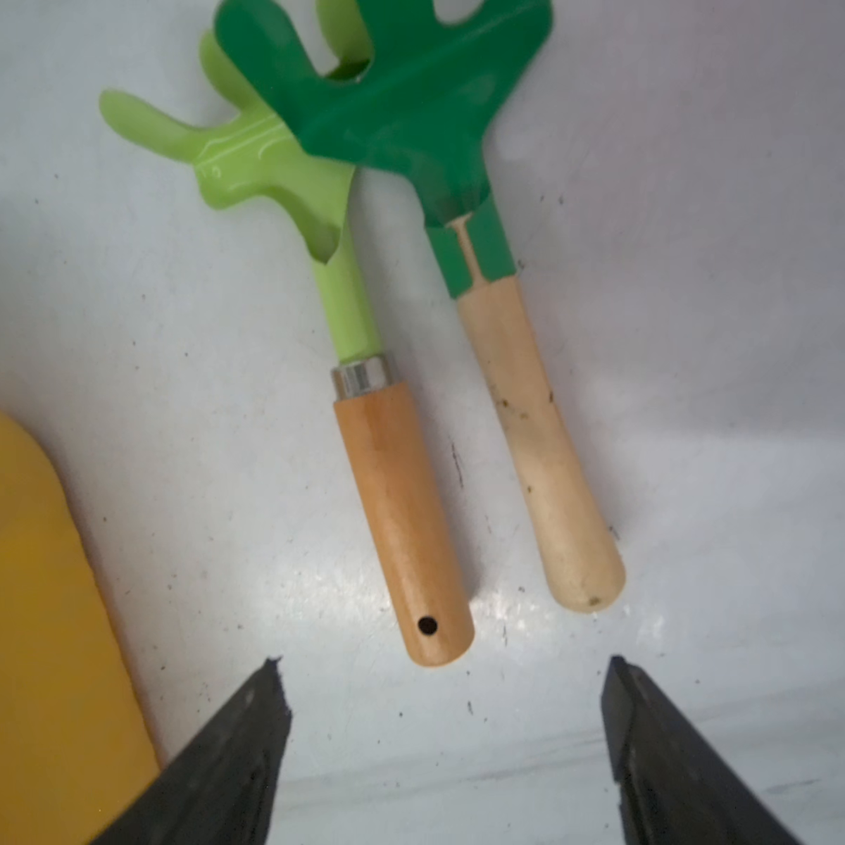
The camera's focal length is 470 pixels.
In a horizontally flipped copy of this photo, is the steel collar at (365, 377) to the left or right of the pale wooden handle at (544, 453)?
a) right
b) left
a) right
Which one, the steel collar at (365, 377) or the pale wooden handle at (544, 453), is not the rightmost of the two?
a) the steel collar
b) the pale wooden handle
a) the steel collar
